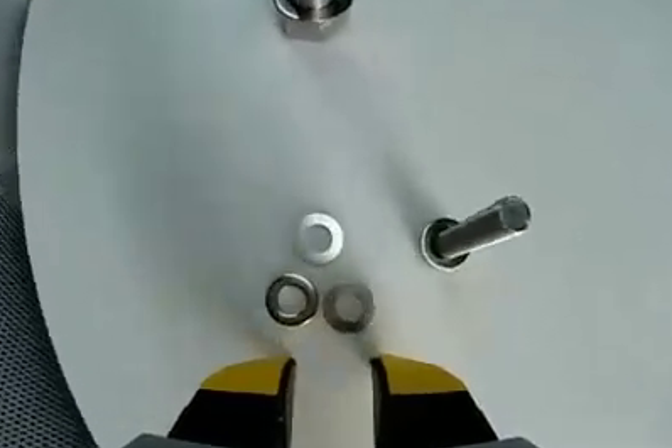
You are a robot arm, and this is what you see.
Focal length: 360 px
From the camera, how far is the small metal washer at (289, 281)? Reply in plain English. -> The distance between the lens and the small metal washer at (289, 281) is 13.0 centimeters.
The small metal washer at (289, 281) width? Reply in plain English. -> Measured across, the small metal washer at (289, 281) comes to 1.9 centimeters.
